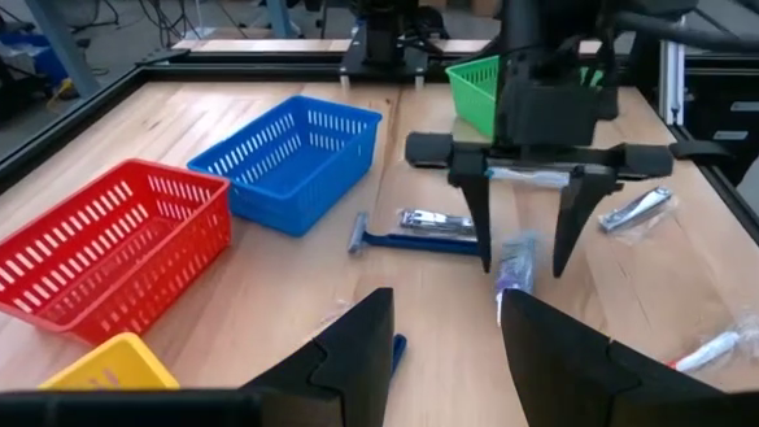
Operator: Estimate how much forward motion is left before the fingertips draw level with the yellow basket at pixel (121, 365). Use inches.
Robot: 3.6 in
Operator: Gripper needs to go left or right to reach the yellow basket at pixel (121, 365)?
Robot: Left
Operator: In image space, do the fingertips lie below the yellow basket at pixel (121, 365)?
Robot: No
